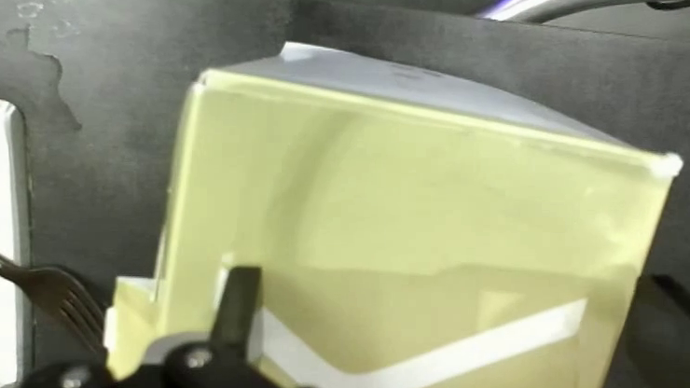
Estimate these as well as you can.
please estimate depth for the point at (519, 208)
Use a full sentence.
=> Measured from the camera, the point at (519, 208) is 16.0 cm away.
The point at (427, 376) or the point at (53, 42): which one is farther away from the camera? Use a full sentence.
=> Ranking the point at (427, 376) and the point at (53, 42) by depth, the farther comes out as the point at (53, 42).
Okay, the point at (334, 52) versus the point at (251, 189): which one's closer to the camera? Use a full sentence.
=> Out of the point at (334, 52) and the point at (251, 189), closest to the camera is the point at (251, 189).
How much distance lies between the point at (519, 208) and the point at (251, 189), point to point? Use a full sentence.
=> The vector from the point at (519, 208) to the point at (251, 189) has a length of 6.2 cm.
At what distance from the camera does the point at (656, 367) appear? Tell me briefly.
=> The point at (656, 367) is at a depth of 15.1 cm.
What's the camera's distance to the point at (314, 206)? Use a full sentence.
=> The estimated depth of the point at (314, 206) from the camera is 15.9 cm.
